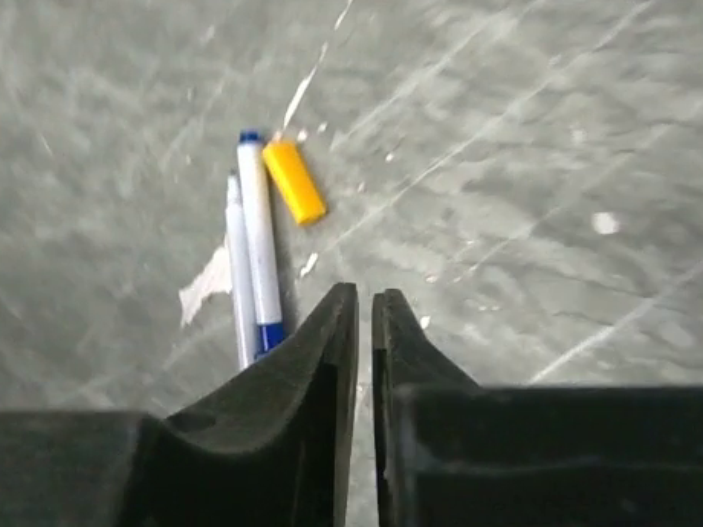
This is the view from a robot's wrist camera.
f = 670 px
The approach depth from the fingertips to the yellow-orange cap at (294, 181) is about 8 centimeters.
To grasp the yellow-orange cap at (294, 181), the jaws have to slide left.
